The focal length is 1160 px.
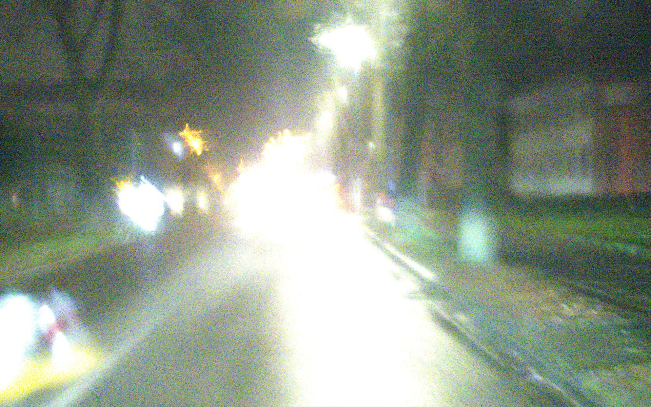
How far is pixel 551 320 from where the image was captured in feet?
37.6

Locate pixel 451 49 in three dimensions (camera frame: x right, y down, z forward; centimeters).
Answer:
(314, -365, 2854)

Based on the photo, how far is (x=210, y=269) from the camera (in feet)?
64.4

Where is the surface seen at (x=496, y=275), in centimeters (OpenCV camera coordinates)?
(242, 106, 1625)

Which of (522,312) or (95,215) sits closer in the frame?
(522,312)

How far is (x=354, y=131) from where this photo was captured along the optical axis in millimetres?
65534

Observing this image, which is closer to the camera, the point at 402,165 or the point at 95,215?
the point at 95,215

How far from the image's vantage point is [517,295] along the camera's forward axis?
45.4ft

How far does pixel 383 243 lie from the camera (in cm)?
2768

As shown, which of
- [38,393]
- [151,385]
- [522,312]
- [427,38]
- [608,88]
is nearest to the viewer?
[38,393]

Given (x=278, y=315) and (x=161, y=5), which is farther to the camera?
(x=161, y=5)

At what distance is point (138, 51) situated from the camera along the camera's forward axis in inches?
1256

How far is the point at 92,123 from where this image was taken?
3142 cm

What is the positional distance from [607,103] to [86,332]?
2106 inches

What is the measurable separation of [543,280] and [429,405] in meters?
7.89

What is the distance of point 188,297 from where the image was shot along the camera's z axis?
1486 cm

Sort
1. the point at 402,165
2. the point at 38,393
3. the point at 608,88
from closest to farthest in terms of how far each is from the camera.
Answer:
the point at 38,393
the point at 402,165
the point at 608,88

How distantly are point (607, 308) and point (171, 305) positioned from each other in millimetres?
5249

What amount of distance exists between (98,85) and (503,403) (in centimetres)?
2491

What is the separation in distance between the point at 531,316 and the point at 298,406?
488cm

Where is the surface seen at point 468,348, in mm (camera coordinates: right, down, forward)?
(1311, 1339, 10479)

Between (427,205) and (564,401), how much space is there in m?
20.7

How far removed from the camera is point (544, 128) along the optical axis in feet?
248
